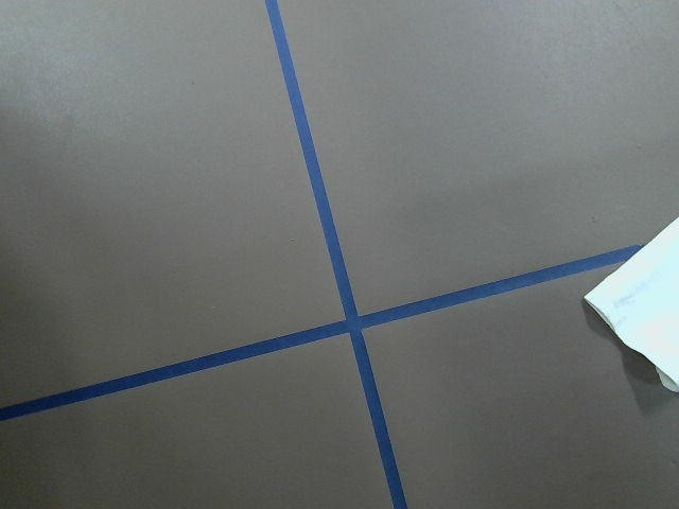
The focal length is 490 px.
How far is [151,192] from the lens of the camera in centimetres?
41.0

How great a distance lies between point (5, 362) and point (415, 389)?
330 mm

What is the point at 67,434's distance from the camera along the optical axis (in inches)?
15.35

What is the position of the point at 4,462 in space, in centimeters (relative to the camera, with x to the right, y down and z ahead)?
(-26.6, 16.3, 38.9)

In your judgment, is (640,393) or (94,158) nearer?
(640,393)

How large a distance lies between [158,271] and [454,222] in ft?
0.797

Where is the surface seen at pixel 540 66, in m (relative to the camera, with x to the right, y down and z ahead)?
(0.166, -0.158, 0.407)

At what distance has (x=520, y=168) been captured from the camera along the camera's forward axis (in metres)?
0.398

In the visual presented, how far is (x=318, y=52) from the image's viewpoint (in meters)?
0.418

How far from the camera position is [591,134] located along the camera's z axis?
399 millimetres

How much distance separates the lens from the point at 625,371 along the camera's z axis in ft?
1.232

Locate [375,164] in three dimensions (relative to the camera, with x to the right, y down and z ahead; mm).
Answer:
(29, -76, 404)

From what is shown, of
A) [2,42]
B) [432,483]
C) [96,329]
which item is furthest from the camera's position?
[2,42]

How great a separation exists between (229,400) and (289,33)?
30.8 cm

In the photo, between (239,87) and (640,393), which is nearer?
(640,393)

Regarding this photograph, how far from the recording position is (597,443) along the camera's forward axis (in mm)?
371

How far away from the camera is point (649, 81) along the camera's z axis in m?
0.402

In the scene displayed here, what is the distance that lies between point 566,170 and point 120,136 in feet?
1.211

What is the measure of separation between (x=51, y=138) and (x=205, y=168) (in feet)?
0.450

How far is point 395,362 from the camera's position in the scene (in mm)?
385

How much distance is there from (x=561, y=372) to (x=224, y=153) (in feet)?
1.051

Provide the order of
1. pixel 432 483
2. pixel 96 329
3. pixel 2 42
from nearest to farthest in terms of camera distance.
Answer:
pixel 432 483 → pixel 96 329 → pixel 2 42

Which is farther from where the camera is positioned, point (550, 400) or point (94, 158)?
point (94, 158)
